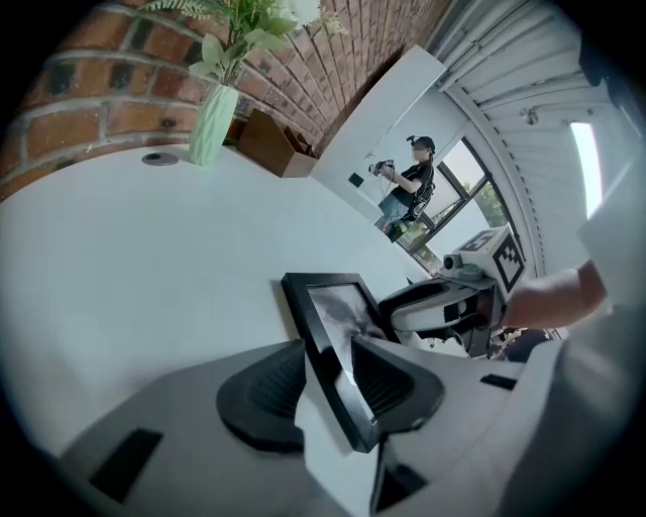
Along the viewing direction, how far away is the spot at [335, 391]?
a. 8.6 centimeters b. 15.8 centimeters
a
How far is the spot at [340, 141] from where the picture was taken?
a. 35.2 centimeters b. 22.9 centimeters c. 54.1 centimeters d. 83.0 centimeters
d
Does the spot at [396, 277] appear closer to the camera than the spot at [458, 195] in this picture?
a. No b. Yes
b
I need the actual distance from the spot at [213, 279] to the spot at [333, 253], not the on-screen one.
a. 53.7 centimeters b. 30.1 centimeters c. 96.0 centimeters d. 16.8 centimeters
d
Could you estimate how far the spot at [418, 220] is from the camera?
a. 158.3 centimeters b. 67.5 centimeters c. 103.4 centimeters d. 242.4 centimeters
d
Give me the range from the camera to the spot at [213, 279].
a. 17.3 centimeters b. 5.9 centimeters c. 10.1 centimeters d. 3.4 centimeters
c
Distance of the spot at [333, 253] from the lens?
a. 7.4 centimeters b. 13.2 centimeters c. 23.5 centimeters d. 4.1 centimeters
c
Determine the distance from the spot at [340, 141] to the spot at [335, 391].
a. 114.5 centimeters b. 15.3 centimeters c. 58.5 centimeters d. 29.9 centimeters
a
